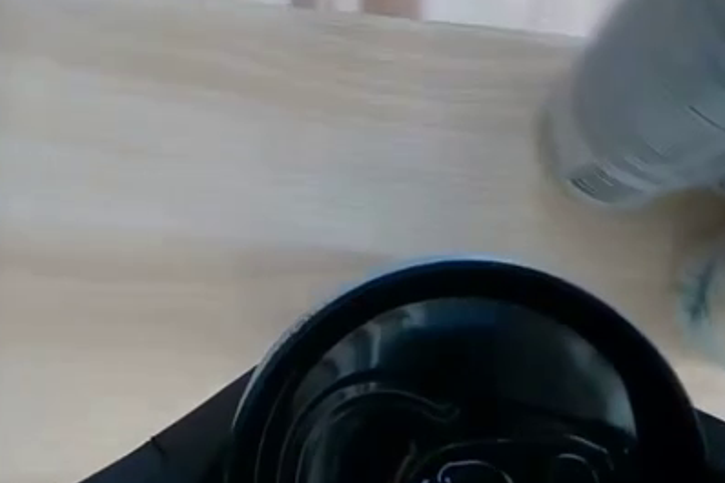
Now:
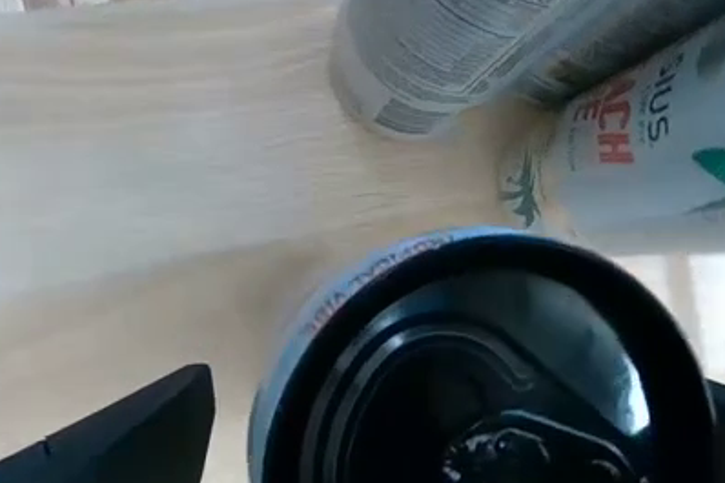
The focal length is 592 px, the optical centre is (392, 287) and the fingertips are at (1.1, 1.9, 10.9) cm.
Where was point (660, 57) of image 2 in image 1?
out of view
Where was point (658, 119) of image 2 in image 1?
out of view
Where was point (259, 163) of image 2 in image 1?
[445, 186]
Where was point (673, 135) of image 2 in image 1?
out of view
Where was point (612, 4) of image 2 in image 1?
out of view
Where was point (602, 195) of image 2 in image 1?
out of view
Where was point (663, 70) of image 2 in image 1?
out of view
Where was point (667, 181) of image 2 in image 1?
out of view
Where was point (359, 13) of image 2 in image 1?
[585, 76]
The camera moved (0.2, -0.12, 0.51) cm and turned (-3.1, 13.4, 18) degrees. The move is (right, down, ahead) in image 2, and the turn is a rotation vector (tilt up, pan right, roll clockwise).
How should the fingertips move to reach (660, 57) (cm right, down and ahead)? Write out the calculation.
Same point in image 1: out of view, so can't triangulate
Depth by eye ≈ 14.2 cm
Right of the camera = (x - centre x) · depth / focal length = (660 - 392) · 14.2 / 592 = 6.4 cm
Down from the camera = (y - centre y) · depth / focal length = (57 - 287) · 14.2 / 592 = -5.5 cm
Offset = (right, down, depth) - fingertips = (6.4, -5.5, 14.2) - (1.1, 1.9, 10.9) = (5.3, -7.4, 3.3) cm
Between the fingers? no
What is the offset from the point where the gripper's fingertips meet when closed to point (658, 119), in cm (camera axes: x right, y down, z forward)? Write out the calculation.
Same point in image 1: out of view, so can't triangulate
Depth by eye ≈ 13.3 cm
Right of the camera = (x - centre x) · depth / focal length = (658 - 392) · 13.3 / 592 = 6.0 cm
Down from the camera = (y - centre y) · depth / focal length = (119 - 287) · 13.3 / 592 = -3.8 cm
Offset = (right, down, depth) - fingertips = (6.0, -3.8, 13.3) - (1.1, 1.9, 10.9) = (4.9, -5.7, 2.4) cm
Between the fingers? no
